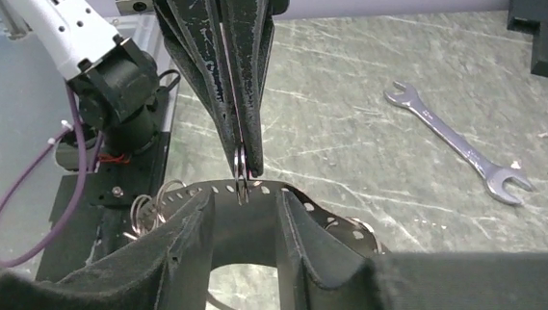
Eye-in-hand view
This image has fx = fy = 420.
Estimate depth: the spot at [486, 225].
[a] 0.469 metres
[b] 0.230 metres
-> [a] 0.469 metres
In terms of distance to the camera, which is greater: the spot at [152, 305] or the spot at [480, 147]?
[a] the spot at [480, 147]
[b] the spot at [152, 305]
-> [a] the spot at [480, 147]
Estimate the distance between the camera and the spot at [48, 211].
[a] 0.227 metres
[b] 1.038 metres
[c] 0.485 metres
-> [c] 0.485 metres
